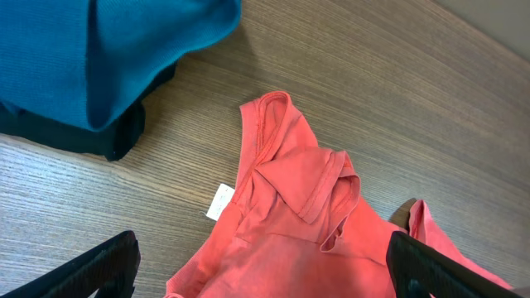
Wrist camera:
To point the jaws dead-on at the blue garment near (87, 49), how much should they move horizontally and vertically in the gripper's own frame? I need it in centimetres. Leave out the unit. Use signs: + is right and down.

-9.7, -5.8

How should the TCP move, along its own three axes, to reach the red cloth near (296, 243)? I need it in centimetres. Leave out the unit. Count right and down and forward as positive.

2.9, 11.0, 10.8

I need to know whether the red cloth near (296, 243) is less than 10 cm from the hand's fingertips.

Nope

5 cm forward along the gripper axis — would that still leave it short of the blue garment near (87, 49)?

Yep

